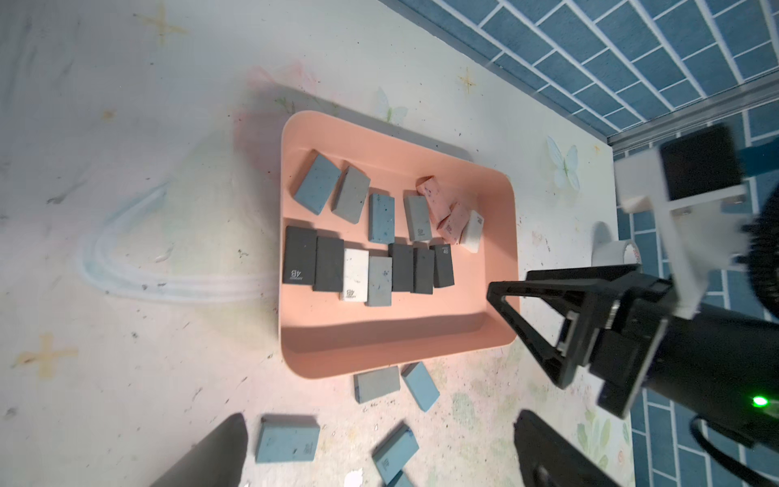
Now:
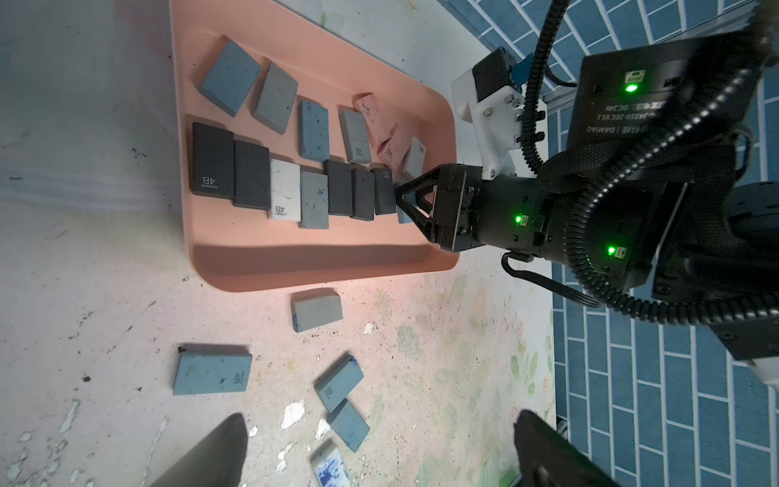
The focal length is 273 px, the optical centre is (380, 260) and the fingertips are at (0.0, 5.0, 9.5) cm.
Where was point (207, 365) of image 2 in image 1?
[283, 437]
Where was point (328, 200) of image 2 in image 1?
[391, 280]
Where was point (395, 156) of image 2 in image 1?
[454, 231]
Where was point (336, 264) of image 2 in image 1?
[396, 337]
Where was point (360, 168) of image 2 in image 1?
[421, 247]
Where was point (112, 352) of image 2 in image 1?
[213, 422]
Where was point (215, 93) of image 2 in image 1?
[305, 199]
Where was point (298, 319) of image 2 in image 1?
[360, 391]
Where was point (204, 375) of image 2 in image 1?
[281, 445]
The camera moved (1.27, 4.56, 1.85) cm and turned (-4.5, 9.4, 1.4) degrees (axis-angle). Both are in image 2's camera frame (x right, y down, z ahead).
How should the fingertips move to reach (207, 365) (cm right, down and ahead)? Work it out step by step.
Match in image 1: (283, 437)
Lens distortion: small, but non-square pixels can throw off triangulation
Depth: about 18.5 cm
Right of the camera: about -11.7 cm
Down from the camera: about 6.6 cm
From the fingertips = (right, down, depth) - fingertips = (-11.7, 6.6, 18.5) - (0.0, 5.0, 9.5) = (-11.7, 1.6, 9.0) cm
Between the fingers? no
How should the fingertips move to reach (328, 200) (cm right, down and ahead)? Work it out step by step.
Match in image 1: (391, 280)
Lens distortion: small, but non-square pixels can throw off triangulation
Depth: about 24.3 cm
Right of the camera: about -4.7 cm
Down from the camera: about -5.0 cm
From the fingertips = (right, down, depth) - fingertips = (-4.7, -5.0, 24.3) - (0.0, 5.0, 9.5) = (-4.7, -10.0, 14.8) cm
Between the fingers? no
